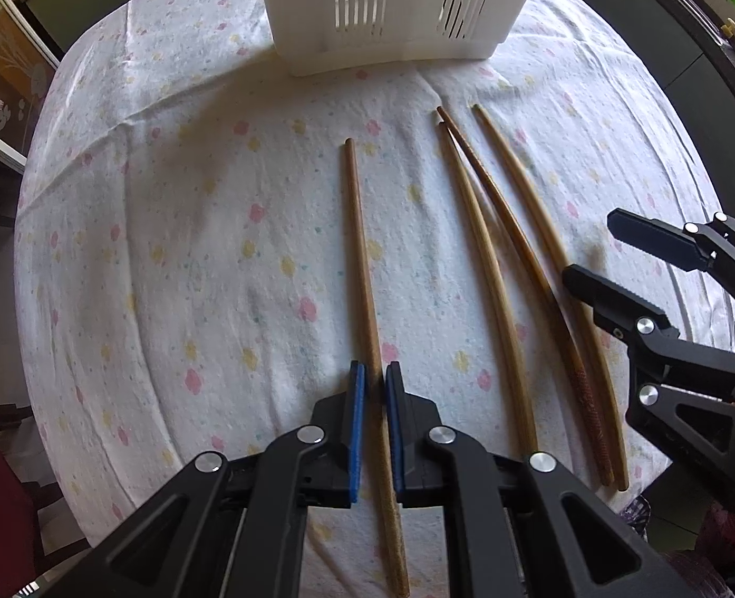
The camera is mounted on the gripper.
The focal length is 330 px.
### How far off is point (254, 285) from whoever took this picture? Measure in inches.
Around 5.1 inches.

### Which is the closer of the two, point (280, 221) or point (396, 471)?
Point (396, 471) is closest.

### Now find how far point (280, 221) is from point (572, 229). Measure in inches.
Around 5.7 inches, point to point.

